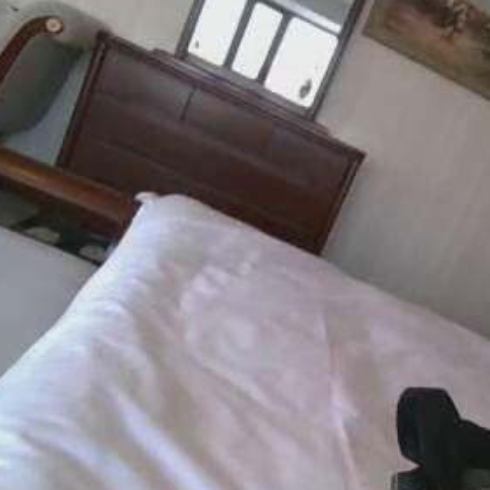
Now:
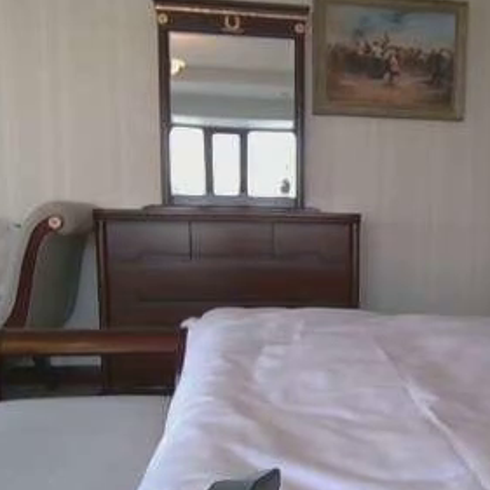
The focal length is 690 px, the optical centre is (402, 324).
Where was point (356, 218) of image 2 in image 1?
[360, 156]
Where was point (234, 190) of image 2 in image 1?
[253, 73]
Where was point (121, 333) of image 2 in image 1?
[69, 179]
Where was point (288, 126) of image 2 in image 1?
[334, 29]
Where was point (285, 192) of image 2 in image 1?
[302, 96]
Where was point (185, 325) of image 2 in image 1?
[141, 198]
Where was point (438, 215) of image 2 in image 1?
[439, 186]
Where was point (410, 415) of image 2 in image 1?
[321, 424]
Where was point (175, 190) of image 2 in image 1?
[193, 46]
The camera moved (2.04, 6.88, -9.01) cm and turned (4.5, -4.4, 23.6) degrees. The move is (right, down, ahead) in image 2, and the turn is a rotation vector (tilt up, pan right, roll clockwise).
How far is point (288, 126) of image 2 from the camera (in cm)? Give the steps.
Same point in image 1: (334, 29)
Lens distortion: small
With the camera's turn undone = (334, 29) rotated by (-4.5, 4.4, -23.6) degrees = (290, 131)
Parallax in y = 131 - 126 = 5 px, too small to triangulate
Depth ≈ 346.1 cm
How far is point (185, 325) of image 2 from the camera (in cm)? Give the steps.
Same point in image 1: (141, 198)
Lens distortion: small
With the camera's turn undone = (141, 198) rotated by (-4.5, 4.4, -23.6) degrees = (183, 355)
Parallax in y = 355 - 325 = 30 px
Pixels from centre = 355 - 324 = 31 px
Depth = (focal length · move down - pixels from centre · move ahead) / parallax = (690 · 6.88 - 31 · (-9.01)) / 30 = (4747.2 - (-279.31)) / 30 = 5026.51 / 30 = 167.6 cm
